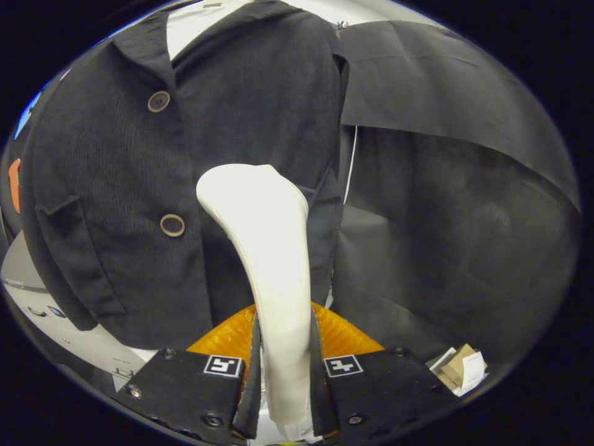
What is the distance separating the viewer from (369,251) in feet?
2.226

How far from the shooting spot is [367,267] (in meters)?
0.692

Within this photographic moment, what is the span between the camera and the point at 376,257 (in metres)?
0.655

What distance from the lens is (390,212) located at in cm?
57.8

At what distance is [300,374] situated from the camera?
0.084 m

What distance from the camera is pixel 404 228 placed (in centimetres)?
55.0
